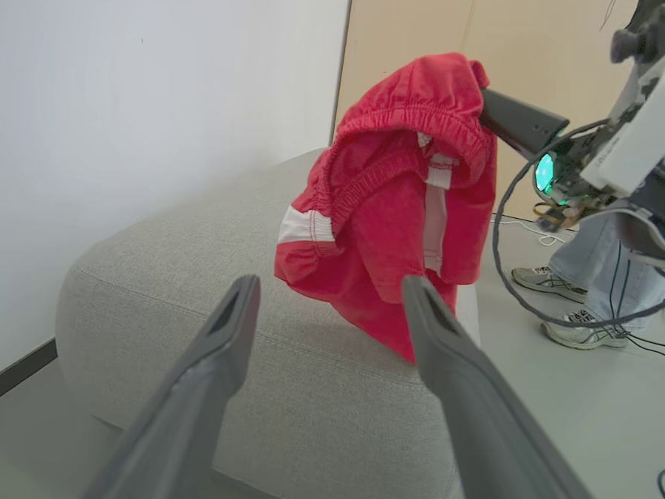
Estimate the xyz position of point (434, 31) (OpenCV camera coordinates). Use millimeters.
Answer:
(474, -1011, 1673)

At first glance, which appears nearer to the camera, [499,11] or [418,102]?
[418,102]

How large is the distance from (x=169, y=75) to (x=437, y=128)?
82.3 centimetres

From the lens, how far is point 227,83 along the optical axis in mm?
1019

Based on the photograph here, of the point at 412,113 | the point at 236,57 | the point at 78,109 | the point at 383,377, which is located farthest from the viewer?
the point at 236,57

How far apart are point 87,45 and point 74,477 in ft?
2.372

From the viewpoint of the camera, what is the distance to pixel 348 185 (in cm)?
23.8

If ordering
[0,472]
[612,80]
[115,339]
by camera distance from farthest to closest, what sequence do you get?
[612,80] > [0,472] > [115,339]

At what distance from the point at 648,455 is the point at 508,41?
1639mm

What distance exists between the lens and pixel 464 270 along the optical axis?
0.820ft

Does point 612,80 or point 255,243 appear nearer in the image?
point 255,243

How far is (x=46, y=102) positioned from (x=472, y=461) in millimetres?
787

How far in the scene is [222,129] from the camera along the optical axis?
1056mm

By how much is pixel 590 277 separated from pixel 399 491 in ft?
3.312

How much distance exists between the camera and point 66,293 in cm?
45.6

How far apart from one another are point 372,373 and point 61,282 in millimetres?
674

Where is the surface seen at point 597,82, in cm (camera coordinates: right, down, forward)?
(116.8, -73.9, 155.1)

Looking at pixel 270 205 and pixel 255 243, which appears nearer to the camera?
pixel 255 243

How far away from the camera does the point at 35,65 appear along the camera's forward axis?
1.857 feet

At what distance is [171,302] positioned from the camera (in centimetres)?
41.2

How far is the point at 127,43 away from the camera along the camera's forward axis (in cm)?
70.6

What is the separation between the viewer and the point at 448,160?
8.54 inches

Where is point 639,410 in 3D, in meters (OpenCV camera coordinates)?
(0.720, 0.378, 0.793)
